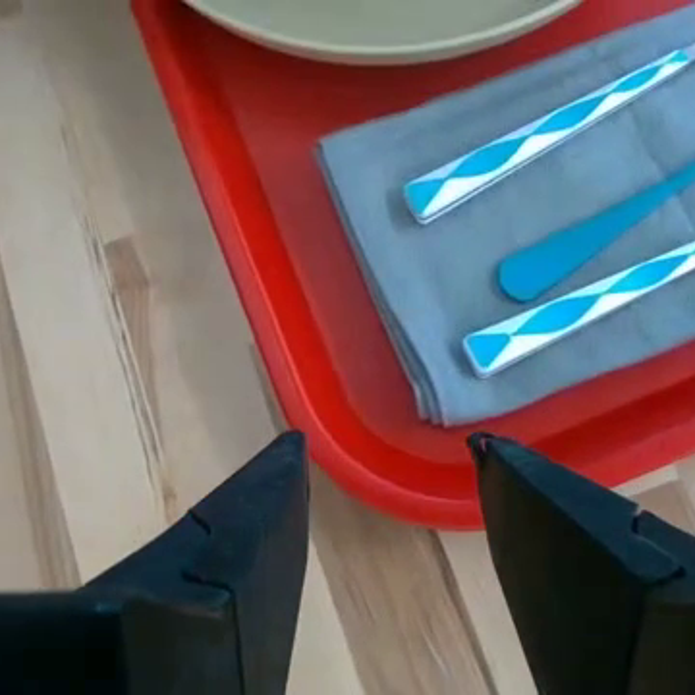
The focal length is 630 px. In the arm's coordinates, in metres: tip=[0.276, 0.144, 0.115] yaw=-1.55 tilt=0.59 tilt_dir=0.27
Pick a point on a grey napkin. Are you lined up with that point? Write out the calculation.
Grey napkin: pixel (379, 230)
Going straight down, the gripper lands at: (423, 471)
Gap right in the image ≈ -0.014 m
Gap up in the image ≈ 0.089 m
Image right, in the arm's axes = (cos(yaw), sin(yaw)) = (cos(-1.55), sin(-1.55)) = (0.021, -1.000)
Image up, in the arm's axes = (-sin(yaw), cos(yaw)) = (1.000, 0.021)
Move = gap right * image right + gap up * image up = -0.014 * (0.021, -1.000) + 0.089 * (1.000, 0.021) = (0.089, 0.016) m
Goal = tip + move = (0.276, 0.144) + (0.089, 0.016) = (0.365, 0.160) m
Distance to move = sqrt(0.089^2 + 0.016^2) = 0.090 m
Lined up (within 0.02 m)? 0.090 >= 0.02, so no
